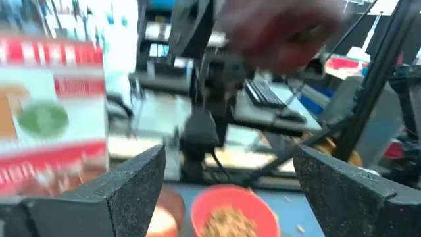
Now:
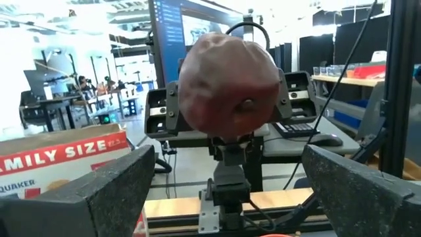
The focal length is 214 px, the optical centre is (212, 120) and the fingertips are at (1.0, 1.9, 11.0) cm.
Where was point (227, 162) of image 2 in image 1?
[207, 109]
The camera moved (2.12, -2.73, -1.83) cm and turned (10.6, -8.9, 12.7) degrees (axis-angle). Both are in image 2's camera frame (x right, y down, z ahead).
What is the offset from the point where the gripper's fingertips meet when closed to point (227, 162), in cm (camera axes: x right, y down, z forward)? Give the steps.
In image 1: (207, 109)
Lens distortion: small
Without the rotation = (207, 109) rotated by (-10.6, 8.9, -12.7) degrees = (242, 146)
Disparity in y = 146 − 162 = -16 px
Pixels from centre = 146 − 120 = 26 px
Depth = (focal length × move down − pixels from centre × move ahead) / disparity = (214 × (-2.73) − 26 × (-1.83)) / (-16) = (-584.22 − (-47.58)) / (-16) = -536.64 / (-16) = 33.5 cm
Right of the camera = (x − centre x) × depth / focal length = (227 − 212) × 33.5 / 214 = 2.3 cm
Down from the camera = (y − centre y) × depth / focal length = (162 − 120) × 33.5 / 214 = 6.6 cm
From the fingertips = (right, down, depth) − fingertips = (2.3, 6.6, 33.5) − (1.0, 1.9, 11.0) = (1.3, 4.7, 22.5) cm
Between the fingers? no
